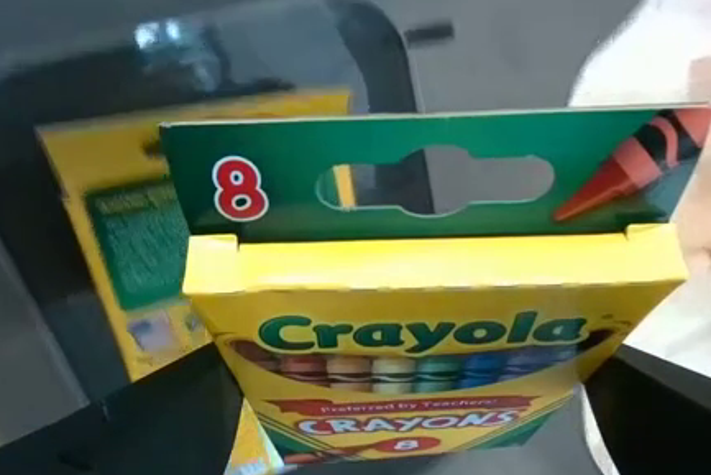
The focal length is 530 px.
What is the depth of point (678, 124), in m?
0.07
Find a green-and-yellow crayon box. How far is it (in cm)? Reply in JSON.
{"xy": [412, 331], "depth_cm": 8.0}
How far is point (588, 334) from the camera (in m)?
0.08
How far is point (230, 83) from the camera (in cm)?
15.5
